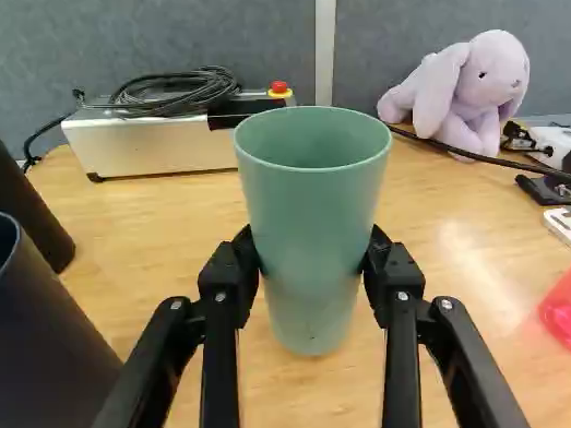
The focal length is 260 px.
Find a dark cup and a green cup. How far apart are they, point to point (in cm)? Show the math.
Dark cup: pixel (35, 369), depth: about 11.3 cm
Green cup: pixel (309, 214), depth: about 11.3 cm
Offset in the image plane: about 14.3 cm
Depth offset = 11.3 - 11.3 = 0.0 cm
Straight-line distance = sqrt(offset in the image plane^2 + depth offset^2) = sqrt(14.3^2 + 0.0^2) = 14.3 cm
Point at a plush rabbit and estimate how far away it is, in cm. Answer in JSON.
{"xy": [464, 88], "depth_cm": 43.8}
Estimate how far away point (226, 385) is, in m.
0.087
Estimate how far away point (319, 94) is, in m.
0.624
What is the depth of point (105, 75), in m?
0.513
